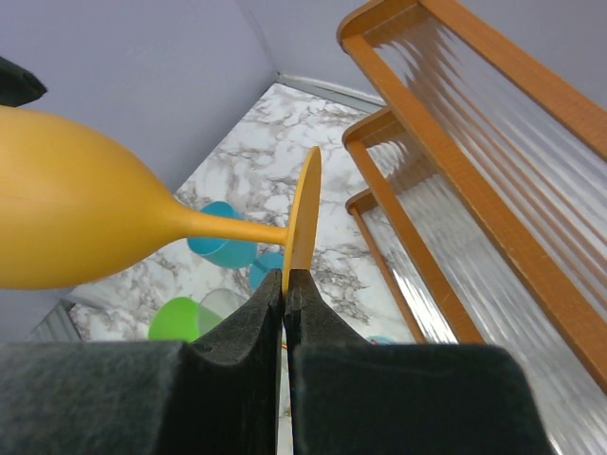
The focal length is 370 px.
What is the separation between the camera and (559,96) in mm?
257

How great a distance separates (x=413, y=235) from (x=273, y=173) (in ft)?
1.371

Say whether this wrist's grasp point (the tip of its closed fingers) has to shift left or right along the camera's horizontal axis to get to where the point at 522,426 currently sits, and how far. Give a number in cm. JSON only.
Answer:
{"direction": "right", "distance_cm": 2.4}

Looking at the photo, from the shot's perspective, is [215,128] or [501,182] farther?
[215,128]

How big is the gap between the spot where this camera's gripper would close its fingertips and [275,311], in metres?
0.047

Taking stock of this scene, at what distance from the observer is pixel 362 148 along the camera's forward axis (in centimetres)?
48.3

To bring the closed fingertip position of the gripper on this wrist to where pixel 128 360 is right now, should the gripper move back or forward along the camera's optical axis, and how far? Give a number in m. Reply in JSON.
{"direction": "back", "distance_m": 0.116}

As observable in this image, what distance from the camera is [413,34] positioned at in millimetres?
368

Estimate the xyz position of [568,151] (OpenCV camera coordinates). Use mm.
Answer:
(176, -52, 246)

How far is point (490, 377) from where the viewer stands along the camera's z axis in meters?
0.032

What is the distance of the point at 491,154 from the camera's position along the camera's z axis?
10.57 inches

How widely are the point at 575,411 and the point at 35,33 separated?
918 mm

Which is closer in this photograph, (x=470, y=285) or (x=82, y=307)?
(x=470, y=285)

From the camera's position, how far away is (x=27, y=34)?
1.955 ft

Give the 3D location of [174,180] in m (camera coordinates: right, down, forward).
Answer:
(-0.312, -0.116, 0.891)

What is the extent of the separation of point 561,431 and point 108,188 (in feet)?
1.606

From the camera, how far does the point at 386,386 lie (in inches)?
1.26

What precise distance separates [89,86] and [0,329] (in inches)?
21.25

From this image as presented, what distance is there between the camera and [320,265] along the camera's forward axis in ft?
2.001

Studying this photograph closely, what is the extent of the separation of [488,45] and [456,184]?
13.9 cm

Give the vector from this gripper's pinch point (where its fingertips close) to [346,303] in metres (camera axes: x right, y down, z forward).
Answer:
(0.069, 0.094, 0.412)

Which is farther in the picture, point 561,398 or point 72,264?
point 561,398

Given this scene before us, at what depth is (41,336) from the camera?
0.801 m

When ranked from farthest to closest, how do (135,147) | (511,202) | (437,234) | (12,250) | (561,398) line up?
(135,147)
(437,234)
(561,398)
(511,202)
(12,250)

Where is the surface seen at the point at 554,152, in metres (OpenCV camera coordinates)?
(0.169, -0.052, 0.251)

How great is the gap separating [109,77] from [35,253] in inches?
27.26

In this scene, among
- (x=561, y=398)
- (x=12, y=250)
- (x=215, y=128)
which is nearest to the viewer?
(x=12, y=250)
